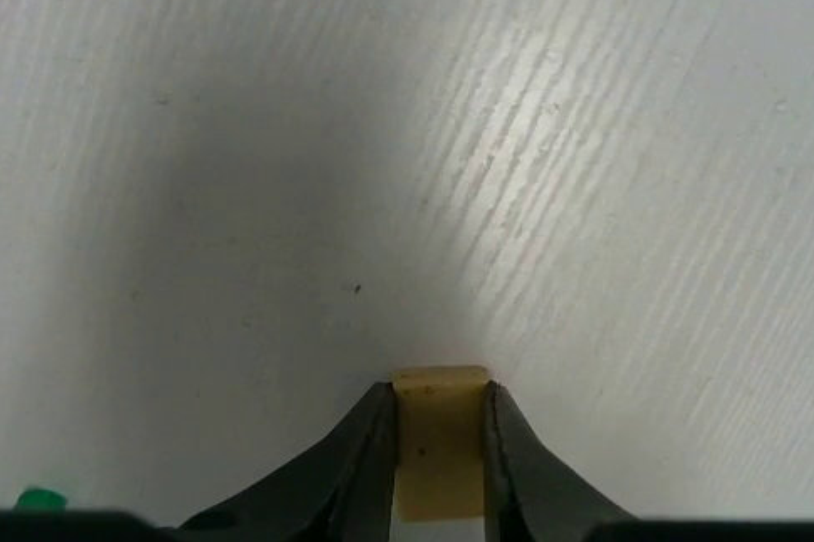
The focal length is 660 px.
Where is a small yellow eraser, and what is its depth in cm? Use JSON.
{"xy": [440, 400], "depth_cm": 14.0}
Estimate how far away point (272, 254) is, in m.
0.14
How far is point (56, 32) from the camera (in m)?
0.13
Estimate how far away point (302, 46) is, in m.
0.13
